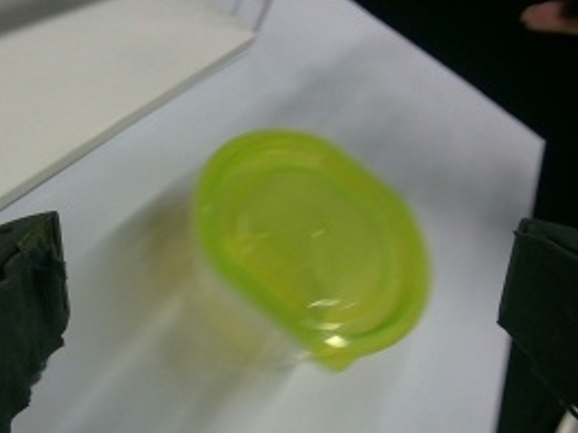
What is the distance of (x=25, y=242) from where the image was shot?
7.7cm

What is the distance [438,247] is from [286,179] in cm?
15.1

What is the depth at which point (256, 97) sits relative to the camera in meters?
0.33

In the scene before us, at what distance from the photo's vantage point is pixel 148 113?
0.27m

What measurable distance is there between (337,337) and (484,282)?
0.598 ft

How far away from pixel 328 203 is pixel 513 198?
0.24m

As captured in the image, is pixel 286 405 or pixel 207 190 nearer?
pixel 207 190

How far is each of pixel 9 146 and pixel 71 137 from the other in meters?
0.03

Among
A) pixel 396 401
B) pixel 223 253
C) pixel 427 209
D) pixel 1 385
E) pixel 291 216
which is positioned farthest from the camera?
pixel 427 209

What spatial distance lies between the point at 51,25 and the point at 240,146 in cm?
15.5

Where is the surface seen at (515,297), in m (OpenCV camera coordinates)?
(0.041, 0.015, 0.091)

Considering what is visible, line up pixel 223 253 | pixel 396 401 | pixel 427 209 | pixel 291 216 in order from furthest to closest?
pixel 427 209, pixel 396 401, pixel 291 216, pixel 223 253

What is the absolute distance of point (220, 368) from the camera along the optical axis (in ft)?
0.68

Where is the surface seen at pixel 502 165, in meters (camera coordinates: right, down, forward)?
(0.178, -0.043, 0.422)

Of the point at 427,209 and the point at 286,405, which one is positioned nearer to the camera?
the point at 286,405

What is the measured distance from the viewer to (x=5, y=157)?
20.2 centimetres

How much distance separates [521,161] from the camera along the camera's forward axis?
443mm

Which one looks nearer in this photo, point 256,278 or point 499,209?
point 256,278

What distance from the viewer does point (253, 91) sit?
13.21 inches

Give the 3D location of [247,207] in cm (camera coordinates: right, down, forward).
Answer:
(-1.7, -0.4, 19.3)

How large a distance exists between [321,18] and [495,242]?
0.820 ft

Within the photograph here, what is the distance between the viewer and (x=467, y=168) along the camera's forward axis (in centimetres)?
39.7

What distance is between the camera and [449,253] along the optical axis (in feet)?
1.06
